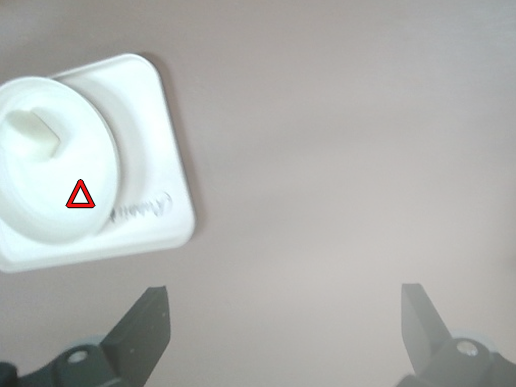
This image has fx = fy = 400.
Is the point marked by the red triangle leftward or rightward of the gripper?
Left
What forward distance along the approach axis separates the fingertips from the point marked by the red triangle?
Approx. 307 millimetres
